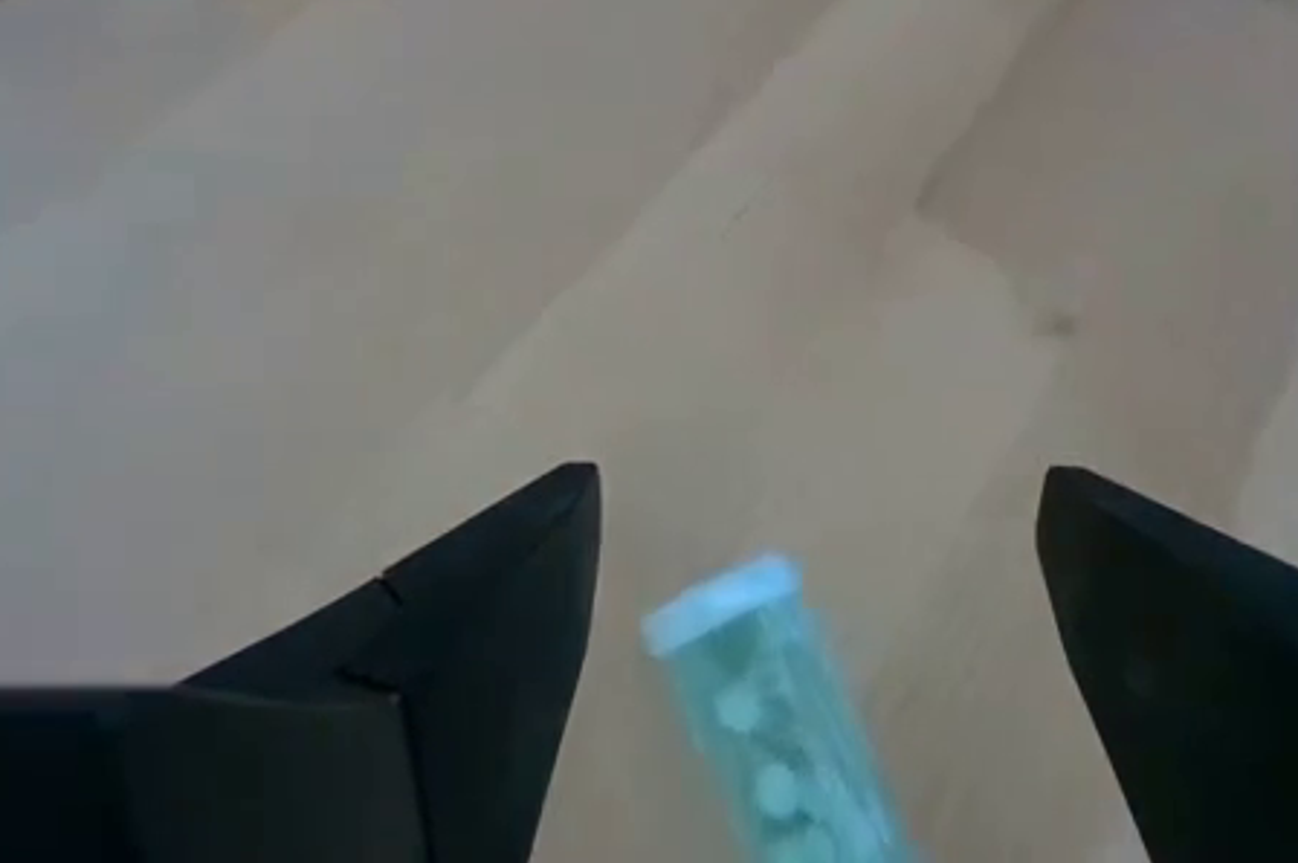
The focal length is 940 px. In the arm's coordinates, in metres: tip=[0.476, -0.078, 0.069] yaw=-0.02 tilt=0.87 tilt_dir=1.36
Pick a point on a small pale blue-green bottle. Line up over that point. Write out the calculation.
Small pale blue-green bottle: pixel (737, 641)
Going straight down, the gripper lands at: (718, 636)
Error right in the image ≈ 0.003 m
Error up in the image ≈ 0.000 m
Image right, in the arm's axes = (cos(yaw), sin(yaw)) = (cos(-0.02), sin(-0.02)) = (1.000, -0.020)
Image up, in the arm's axes = (-sin(yaw), cos(yaw)) = (0.020, 1.000)
Move = error right × image right + error up × image up = 0.003 × (1.000, -0.020) + 0.000 × (0.020, 1.000) = (0.003, 0.000) m
Goal = tip + move = (0.476, -0.078) + (0.003, 0.000) = (0.479, -0.078) m
Distance to move = √(0.003² + 0.000²) = 0.003 m
Lined up before moving (within 0.02 m)? 0.003 < 0.02, so yes
